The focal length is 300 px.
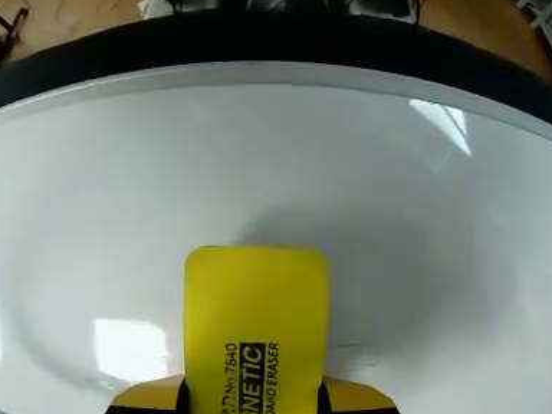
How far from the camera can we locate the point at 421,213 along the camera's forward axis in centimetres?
14.9

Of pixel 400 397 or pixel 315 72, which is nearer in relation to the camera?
pixel 400 397

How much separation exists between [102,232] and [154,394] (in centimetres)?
10.0

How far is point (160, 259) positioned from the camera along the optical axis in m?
0.140

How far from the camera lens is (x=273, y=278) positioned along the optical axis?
9.0 cm

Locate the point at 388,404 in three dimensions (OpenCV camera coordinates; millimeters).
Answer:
(35, 56, 71)

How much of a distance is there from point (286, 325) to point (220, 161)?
9.2 cm

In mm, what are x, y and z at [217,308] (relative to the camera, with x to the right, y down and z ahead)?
(-17, 30, 86)

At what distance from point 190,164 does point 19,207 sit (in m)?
0.120

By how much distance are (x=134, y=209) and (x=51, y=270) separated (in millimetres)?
66

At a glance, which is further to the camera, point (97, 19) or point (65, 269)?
point (97, 19)

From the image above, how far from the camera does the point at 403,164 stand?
0.154m

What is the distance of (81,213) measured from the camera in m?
0.143

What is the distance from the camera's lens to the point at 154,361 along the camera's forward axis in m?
0.131

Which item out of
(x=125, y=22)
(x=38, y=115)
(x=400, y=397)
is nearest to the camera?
(x=400, y=397)

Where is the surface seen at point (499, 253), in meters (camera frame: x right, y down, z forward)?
(0.138, 0.023, 0.148)

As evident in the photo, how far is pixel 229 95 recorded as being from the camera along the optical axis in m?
0.157

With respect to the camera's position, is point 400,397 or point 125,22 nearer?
point 400,397

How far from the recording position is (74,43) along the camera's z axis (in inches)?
6.68

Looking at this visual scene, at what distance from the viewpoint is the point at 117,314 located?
13.5 centimetres

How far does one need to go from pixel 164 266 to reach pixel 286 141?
0.287 ft

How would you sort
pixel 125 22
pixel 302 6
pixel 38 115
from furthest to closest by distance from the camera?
pixel 125 22 → pixel 302 6 → pixel 38 115

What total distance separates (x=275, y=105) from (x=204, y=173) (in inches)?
2.04
